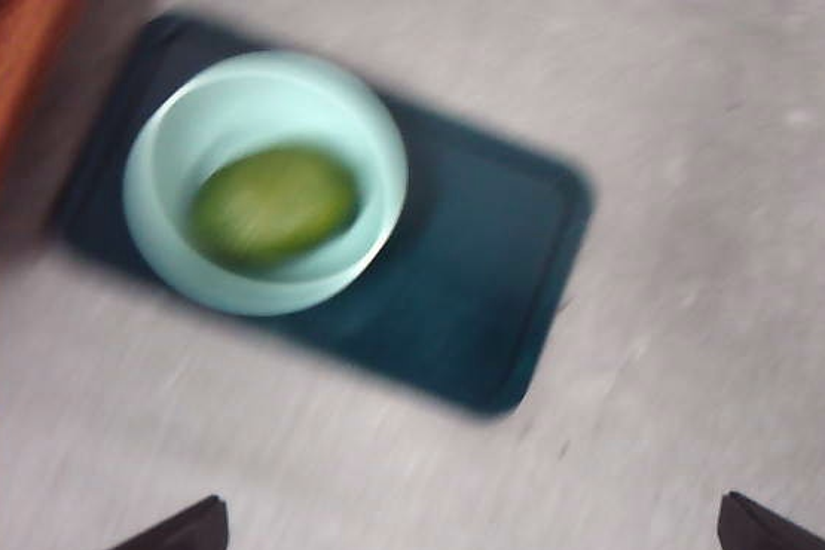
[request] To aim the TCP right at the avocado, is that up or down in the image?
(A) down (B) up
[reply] B
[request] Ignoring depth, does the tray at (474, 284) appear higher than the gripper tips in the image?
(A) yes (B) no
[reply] A
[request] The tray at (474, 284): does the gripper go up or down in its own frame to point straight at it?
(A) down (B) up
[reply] A
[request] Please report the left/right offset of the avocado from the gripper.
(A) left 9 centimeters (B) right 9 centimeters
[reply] A
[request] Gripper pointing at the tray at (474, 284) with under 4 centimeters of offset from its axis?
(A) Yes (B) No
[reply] A
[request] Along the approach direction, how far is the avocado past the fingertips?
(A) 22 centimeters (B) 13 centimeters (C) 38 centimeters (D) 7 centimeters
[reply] A
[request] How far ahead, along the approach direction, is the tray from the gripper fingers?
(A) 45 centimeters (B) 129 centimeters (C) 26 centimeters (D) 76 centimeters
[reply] C
